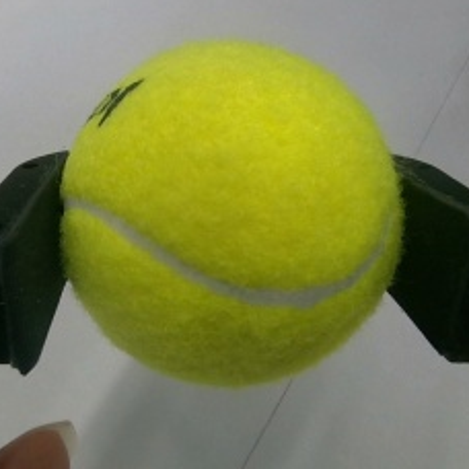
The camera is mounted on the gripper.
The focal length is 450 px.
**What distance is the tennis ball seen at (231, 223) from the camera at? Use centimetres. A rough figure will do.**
7 cm

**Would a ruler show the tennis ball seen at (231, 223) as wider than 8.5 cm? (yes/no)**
no

